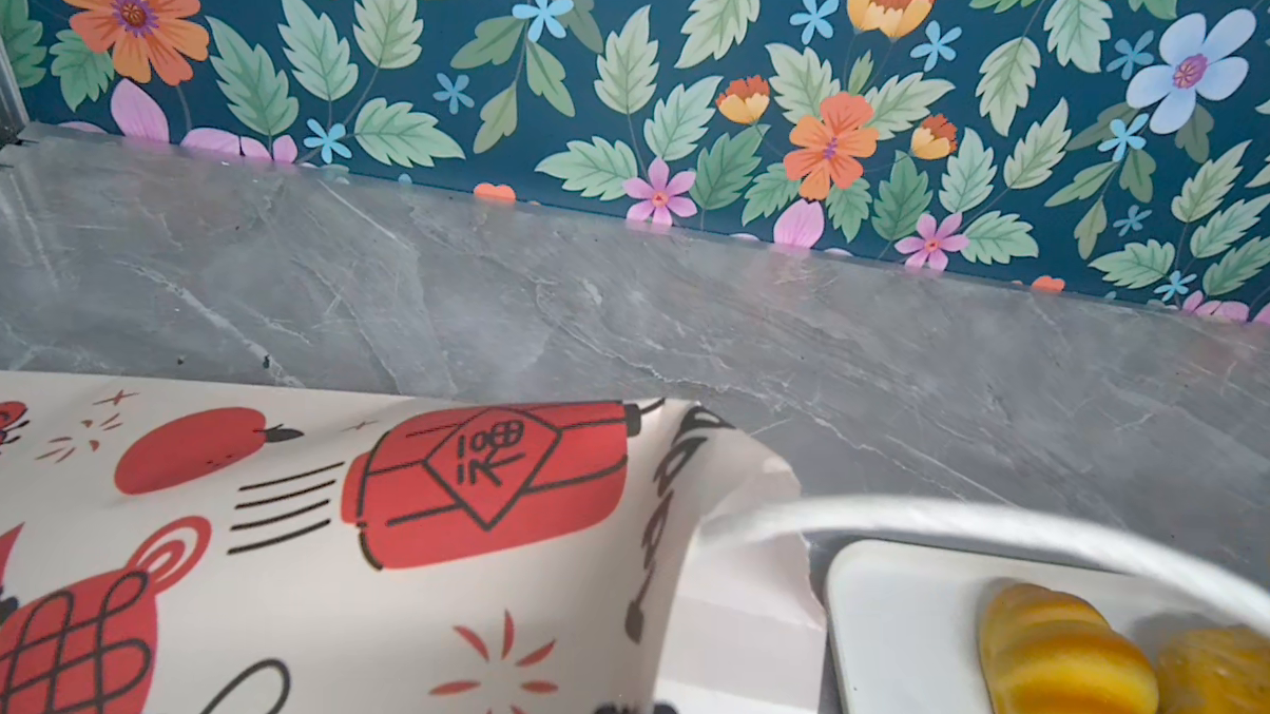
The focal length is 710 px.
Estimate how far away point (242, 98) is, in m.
0.499
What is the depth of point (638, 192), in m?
0.562
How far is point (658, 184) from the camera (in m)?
0.559
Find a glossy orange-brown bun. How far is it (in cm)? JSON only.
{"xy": [1068, 672], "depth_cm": 30.4}
